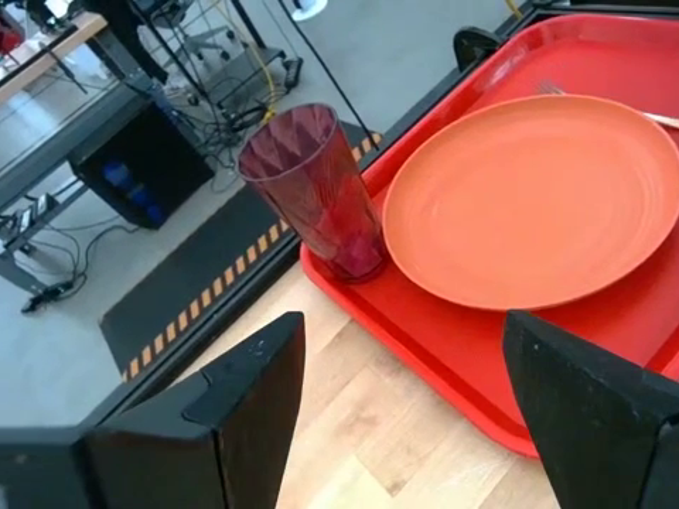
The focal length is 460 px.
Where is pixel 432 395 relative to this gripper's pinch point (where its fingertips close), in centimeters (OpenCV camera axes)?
(5.7, 9.0, 24.4)

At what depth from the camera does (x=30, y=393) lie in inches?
84.23

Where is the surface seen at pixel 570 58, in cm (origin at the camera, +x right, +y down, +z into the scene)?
(27.4, -23.2, 52.6)

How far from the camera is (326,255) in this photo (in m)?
0.423

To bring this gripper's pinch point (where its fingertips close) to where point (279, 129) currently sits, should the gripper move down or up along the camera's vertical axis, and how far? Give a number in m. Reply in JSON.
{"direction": "up", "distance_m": 0.128}

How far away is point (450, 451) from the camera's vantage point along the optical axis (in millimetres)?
320

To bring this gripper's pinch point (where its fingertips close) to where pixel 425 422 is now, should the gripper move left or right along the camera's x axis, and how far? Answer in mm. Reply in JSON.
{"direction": "right", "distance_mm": 49}

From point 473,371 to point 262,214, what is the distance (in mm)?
1908

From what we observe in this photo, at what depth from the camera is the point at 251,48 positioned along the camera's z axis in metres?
3.389

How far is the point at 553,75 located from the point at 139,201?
96.39 inches

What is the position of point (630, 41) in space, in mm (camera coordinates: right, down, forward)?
(325, -238, 493)

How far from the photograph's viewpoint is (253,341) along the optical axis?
8.9 centimetres

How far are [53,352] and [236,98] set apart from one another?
186.3 cm

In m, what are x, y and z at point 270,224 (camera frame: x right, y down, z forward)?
(-0.305, -0.136, 2.081)

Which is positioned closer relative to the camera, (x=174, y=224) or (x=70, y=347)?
(x=70, y=347)

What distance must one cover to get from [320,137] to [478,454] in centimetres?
27.8

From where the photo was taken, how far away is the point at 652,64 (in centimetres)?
46.3

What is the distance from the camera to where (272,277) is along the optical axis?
51.1 centimetres

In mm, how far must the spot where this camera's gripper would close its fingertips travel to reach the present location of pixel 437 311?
296

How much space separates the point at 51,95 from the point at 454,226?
3456 millimetres

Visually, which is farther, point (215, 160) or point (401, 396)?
point (215, 160)

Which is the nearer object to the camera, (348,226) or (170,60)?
(348,226)

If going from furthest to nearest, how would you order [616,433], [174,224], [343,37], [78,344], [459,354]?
[343,37], [174,224], [78,344], [459,354], [616,433]

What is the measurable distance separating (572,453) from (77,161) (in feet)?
8.845

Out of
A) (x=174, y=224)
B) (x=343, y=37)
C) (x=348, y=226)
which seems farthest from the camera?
(x=343, y=37)

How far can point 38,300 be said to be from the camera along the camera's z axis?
2644mm

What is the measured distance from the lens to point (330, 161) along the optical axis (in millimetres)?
346
